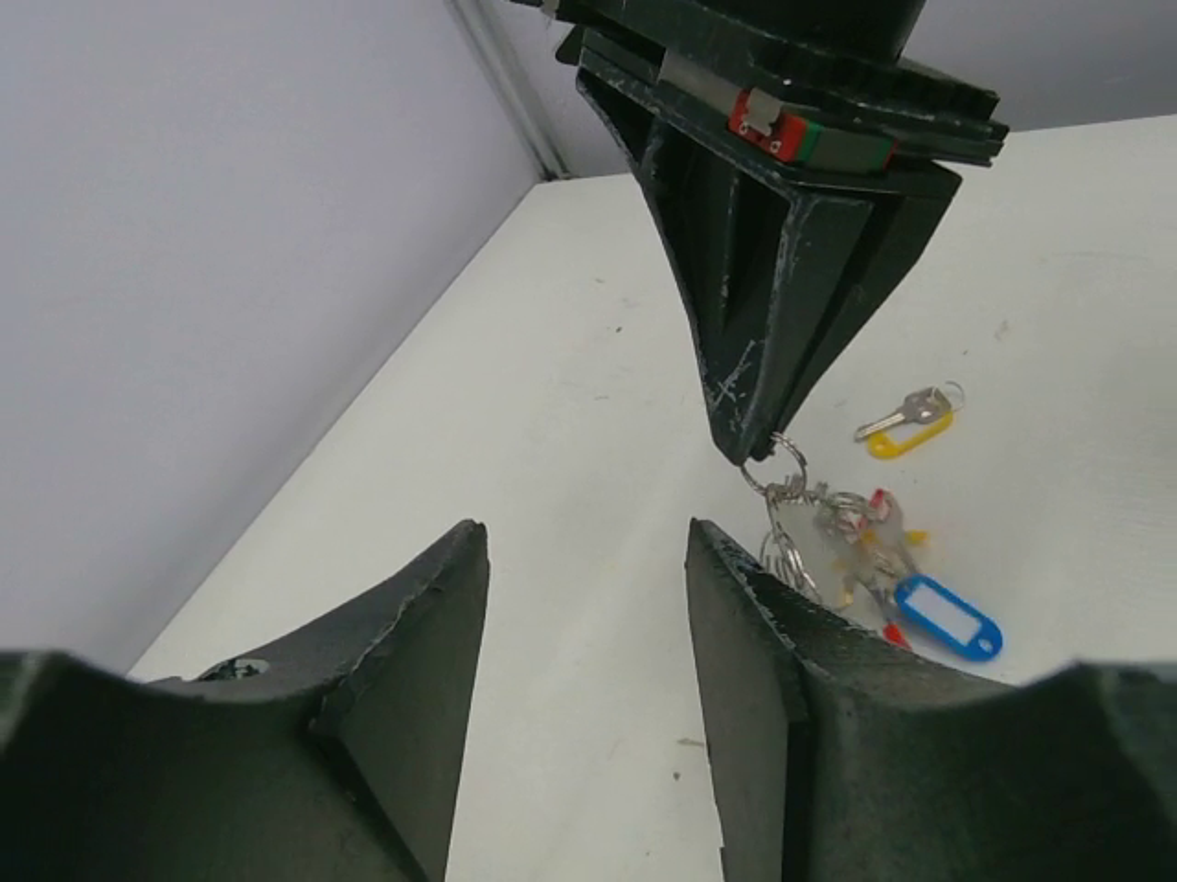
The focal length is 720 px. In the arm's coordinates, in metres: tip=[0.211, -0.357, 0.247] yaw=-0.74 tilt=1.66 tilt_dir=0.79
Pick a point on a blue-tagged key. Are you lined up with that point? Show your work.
Blue-tagged key: at (925, 601)
Where the gripper would land, going straight down: (820, 848)
Error right in the image ≈ 0.071 m
Error up in the image ≈ 0.096 m
Image right, in the arm's axes = (cos(yaw), sin(yaw)) = (cos(-0.74), sin(-0.74)) = (0.738, -0.674)
Image up, in the arm's axes = (-sin(yaw), cos(yaw)) = (0.674, 0.738)
Move = error right × image right + error up × image up = 0.071 × (0.738, -0.674) + 0.096 × (0.674, 0.738) = (0.117, 0.023) m
New position = tip + move = (0.211, -0.357) + (0.117, 0.023) = (0.328, -0.334) m
Length of the move = √(0.117² + 0.023²) = 0.119 m
Lined up (within 0.02 m)? 0.119 ≥ 0.02, so no
